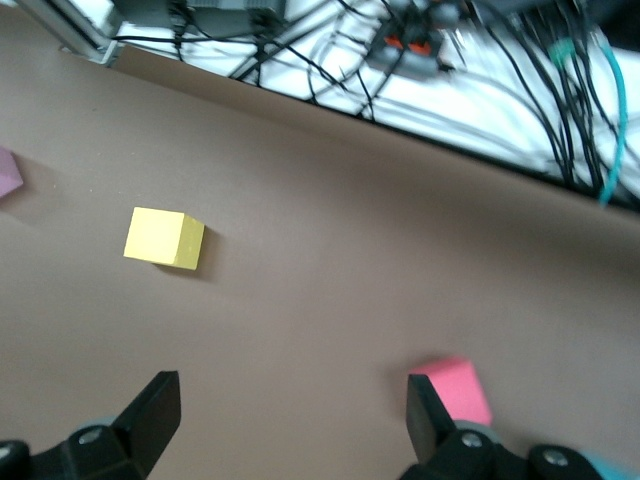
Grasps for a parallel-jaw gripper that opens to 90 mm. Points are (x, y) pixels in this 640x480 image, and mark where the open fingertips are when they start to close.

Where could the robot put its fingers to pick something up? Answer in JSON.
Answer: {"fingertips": [[161, 272], [176, 208]]}

